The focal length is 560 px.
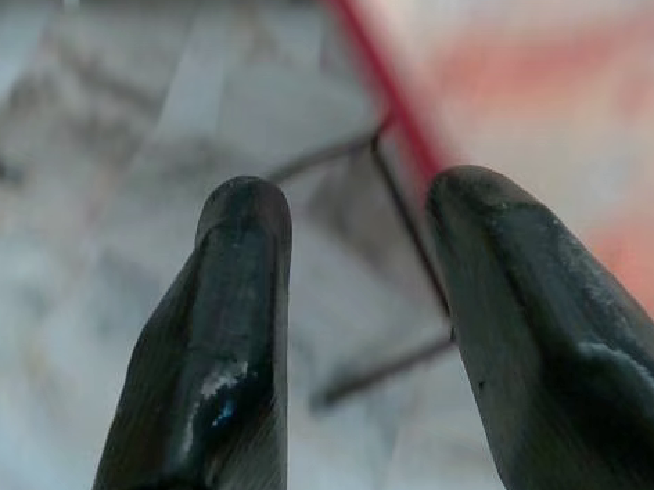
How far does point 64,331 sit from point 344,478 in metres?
0.471

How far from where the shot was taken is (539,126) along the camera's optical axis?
16.5 cm

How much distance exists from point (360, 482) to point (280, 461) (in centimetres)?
79.3

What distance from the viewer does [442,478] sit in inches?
32.22

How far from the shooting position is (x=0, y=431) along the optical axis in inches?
30.46

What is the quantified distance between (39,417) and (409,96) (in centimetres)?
81.8

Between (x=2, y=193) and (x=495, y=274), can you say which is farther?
(x=2, y=193)

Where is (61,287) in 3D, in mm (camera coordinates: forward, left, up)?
(875, 428, -68)

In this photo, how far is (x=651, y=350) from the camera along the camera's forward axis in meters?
0.063

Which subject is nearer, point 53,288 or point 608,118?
point 608,118

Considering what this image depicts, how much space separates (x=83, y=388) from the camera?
0.807 meters

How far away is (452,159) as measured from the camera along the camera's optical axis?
5.87 inches

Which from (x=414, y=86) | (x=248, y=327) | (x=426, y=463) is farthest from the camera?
(x=426, y=463)

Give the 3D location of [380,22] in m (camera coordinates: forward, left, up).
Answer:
(0.168, -0.016, 0.069)

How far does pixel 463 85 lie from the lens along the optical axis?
162 millimetres

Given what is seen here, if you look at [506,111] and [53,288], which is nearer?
[506,111]

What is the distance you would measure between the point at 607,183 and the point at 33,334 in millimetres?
870

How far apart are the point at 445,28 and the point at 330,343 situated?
29.94 inches

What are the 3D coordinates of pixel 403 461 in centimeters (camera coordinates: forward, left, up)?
(82.2, -10.9, -31.1)

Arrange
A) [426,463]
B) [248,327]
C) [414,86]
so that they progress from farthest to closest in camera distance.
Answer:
[426,463], [414,86], [248,327]

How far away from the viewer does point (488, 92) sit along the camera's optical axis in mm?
165

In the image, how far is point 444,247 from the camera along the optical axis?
9.6cm

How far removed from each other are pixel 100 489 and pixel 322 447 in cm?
79.5
